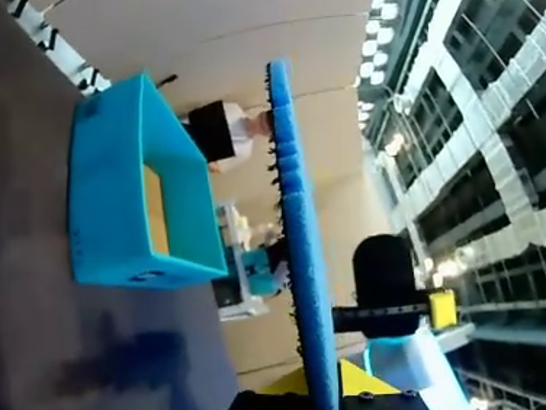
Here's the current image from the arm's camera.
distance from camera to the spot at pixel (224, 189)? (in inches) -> The camera is 106.2 in from the spot at pixel (224, 189).
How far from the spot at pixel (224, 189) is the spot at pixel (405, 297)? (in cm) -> Estimated: 249.1 cm.
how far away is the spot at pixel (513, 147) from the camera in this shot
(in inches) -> 148.1 in, roughly.
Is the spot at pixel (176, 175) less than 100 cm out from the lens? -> Yes.
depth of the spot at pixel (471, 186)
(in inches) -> Maybe 198.3 in.
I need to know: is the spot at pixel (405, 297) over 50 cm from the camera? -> No.
